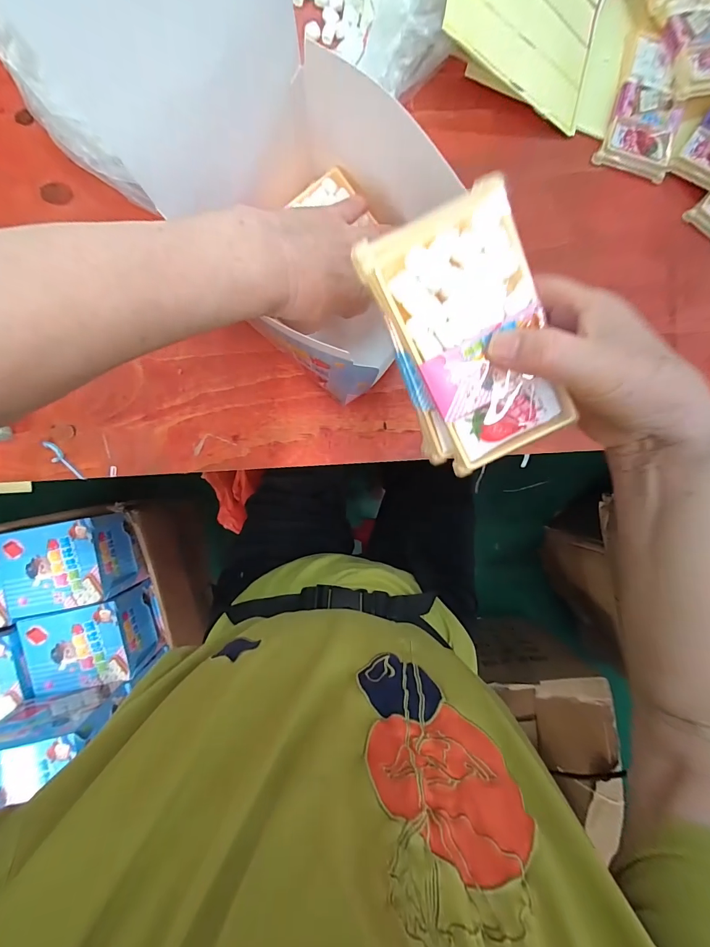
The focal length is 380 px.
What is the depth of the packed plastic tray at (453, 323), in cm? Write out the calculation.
Endpoints: (426, 213), (516, 452)
Actual size: about 14.3 cm
Apparent size = sqrt((516 - 426)^2 + (452 - 213)^2) = 255 px
Depth = focal length * actual size / apparent size = 380 * 14.3 / 255 = 21.3 cm
